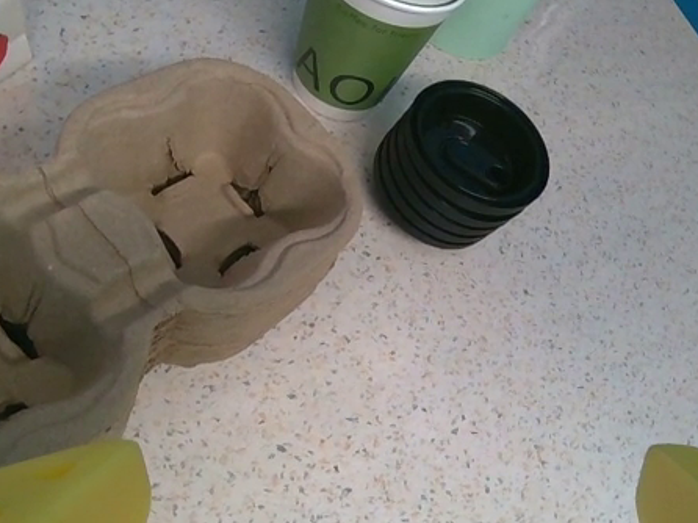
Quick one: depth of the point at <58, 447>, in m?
0.177 m
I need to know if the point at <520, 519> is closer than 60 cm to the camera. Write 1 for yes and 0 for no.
1
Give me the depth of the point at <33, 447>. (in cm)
17.5 cm
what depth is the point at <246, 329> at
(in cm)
24.3 cm
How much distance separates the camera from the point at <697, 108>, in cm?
56.5 cm
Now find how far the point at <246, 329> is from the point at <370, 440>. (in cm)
11.2 cm
